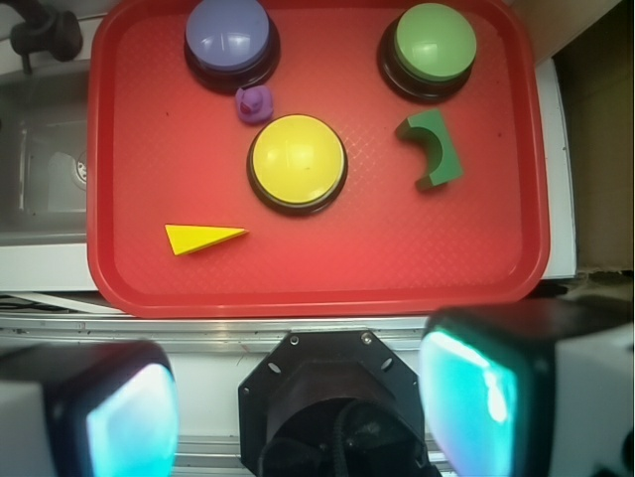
Which is further off, the yellow button at pixel (x=298, y=161) or the spot at pixel (x=502, y=54)? The farther one is the spot at pixel (x=502, y=54).
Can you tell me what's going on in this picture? A red tray sits beside a toy-like grey sink, with a few colourful push buttons and some small toy pieces laid out on it. Parts of a robot gripper show along the bottom edge, with glowing bluish-green pads on either side.
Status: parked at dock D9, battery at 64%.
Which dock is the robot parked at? Dock D9
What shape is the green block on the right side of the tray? It's an arch, like a block with a half-circle cut out of it.
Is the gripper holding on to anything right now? No, nothing
